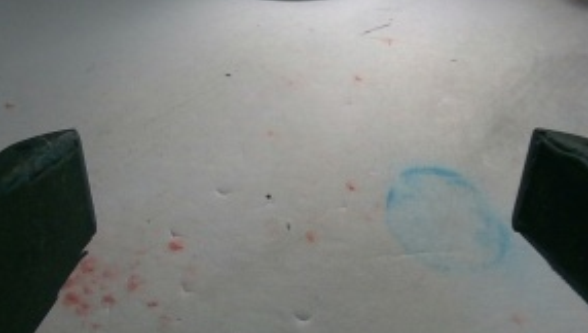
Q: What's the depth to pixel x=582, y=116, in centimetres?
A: 22.4 centimetres
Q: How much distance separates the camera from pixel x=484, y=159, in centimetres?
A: 19.4 centimetres
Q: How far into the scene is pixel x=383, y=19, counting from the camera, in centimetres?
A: 26.8 centimetres
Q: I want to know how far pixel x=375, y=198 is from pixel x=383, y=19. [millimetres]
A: 140 millimetres
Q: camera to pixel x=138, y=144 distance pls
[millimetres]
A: 177 millimetres
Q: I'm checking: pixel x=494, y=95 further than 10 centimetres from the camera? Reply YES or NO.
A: YES
